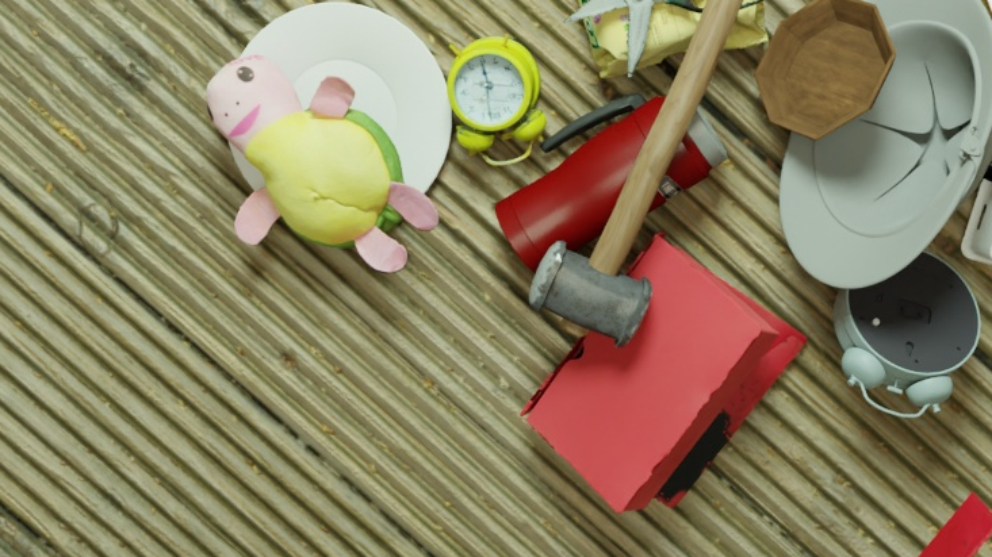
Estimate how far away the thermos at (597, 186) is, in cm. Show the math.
Opposite edges: (509, 245), (706, 120)
True size parallel to the image plane ~ 20.7 cm
Apparent size = sqrt((706 - 509)**2 + (245 - 120)**2) = 233 px
Focal length ~ 1240 px
Distance = focal length * true size / apparent size = 1240 * 20.7 / 233 = 110.2 cm
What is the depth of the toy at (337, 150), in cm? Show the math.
Opposite edges: (236, 215), (438, 215)
True size parallel to the image plane ~ 17.8 cm
Apparent size = 438 - 236 = 202 px
Distance = focal length * true size / apparent size = 1240 * 17.8 / 202 = 109.3 cm
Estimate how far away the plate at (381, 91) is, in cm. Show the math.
Opposite edges: (263, 27), (444, 162)
True size parallel to the image plane ~ 20.8 cm
Apparent size = sqrt((444 - 263)**2 + (162 - 27)**2) = 226 px
Distance = focal length * true size / apparent size = 1240 * 20.8 / 226 = 114.1 cm
